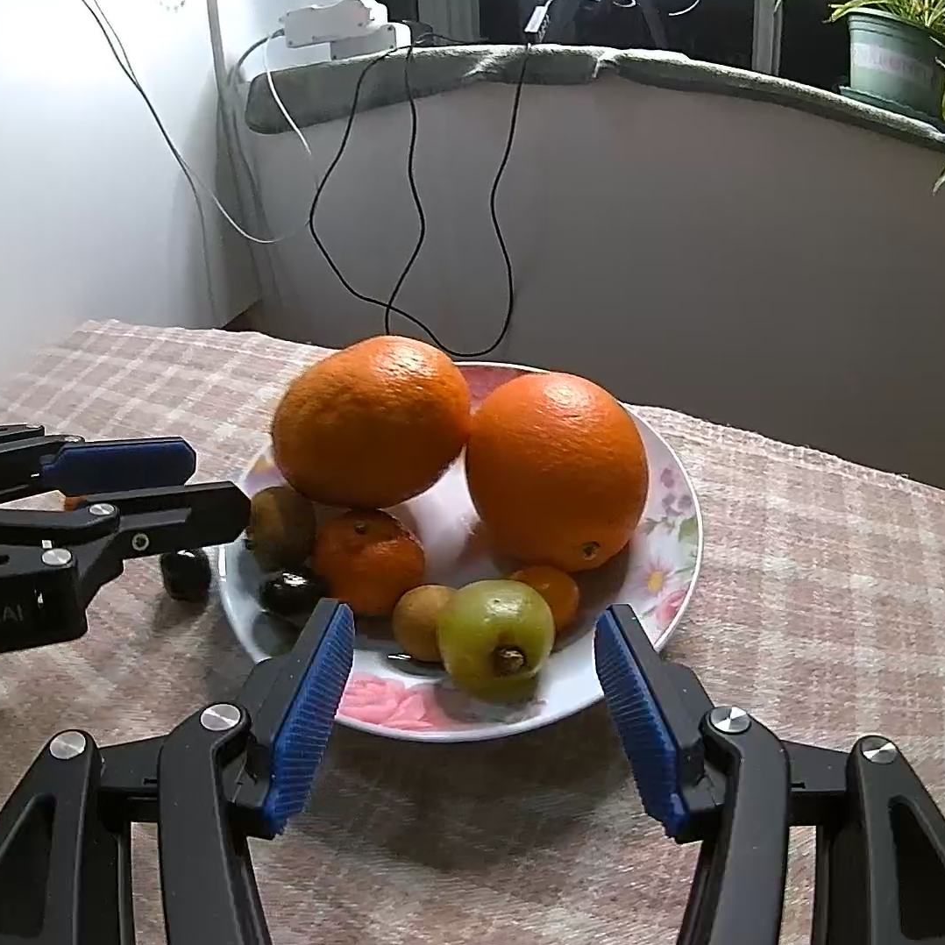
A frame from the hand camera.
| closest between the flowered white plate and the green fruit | The green fruit. |
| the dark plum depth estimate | 193 mm. |
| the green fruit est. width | 33 mm. |
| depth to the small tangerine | 171 mm. |
